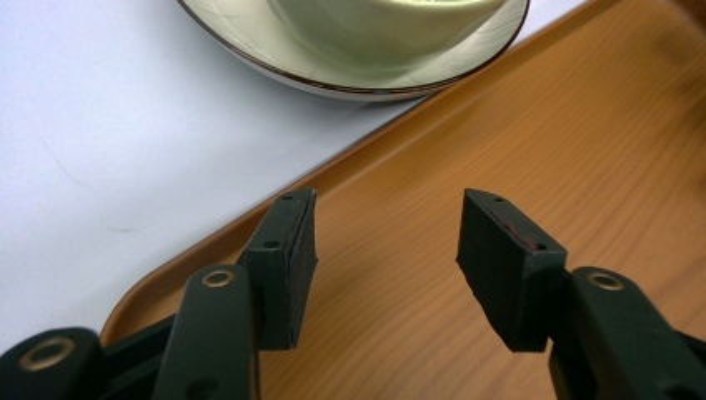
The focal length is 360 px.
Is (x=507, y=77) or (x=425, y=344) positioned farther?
(x=507, y=77)

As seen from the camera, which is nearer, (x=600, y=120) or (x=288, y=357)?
(x=288, y=357)

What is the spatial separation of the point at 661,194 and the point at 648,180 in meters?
0.01

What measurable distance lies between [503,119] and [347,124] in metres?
0.11

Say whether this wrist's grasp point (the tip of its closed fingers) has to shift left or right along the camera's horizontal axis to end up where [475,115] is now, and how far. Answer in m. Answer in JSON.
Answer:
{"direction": "right", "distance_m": 0.072}

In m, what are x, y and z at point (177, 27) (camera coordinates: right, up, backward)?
(-0.112, 0.110, -0.228)

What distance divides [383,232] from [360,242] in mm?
15

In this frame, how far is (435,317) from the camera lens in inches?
7.32

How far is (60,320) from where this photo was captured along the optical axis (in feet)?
0.51

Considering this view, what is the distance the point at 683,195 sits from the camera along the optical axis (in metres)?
0.24

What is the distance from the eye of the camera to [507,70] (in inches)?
10.16

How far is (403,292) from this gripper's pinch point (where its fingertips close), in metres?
0.09

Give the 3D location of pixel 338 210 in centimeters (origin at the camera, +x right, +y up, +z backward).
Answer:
(-0.8, -0.6, -19.9)

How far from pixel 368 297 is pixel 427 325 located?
0.03 meters

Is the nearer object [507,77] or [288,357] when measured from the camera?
[288,357]

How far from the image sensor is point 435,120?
9.14 inches

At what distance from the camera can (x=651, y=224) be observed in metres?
0.23

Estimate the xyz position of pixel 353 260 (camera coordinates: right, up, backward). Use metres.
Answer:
(0.000, -0.032, -0.190)

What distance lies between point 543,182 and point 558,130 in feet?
0.15

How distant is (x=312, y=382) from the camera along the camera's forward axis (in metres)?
0.17

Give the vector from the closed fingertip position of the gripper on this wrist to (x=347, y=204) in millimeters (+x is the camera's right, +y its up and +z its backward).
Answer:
(-13, 5, -88)

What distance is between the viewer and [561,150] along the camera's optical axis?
24.2 centimetres

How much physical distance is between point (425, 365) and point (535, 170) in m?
0.14

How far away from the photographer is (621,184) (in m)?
0.24

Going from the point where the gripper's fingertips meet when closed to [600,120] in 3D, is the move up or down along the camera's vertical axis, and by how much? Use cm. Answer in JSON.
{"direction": "up", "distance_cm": 6.4}
